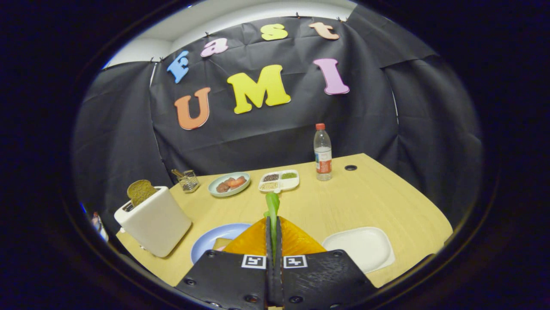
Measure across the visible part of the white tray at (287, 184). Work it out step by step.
True size ≈ 16.5 cm
Opposite edges: (258, 183), (299, 179)
Size in pixels = √((299 − 258)² + (183 − 179)²) = 41 px
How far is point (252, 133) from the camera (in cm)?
81.2
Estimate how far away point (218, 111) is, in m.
0.786
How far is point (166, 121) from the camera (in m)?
0.767
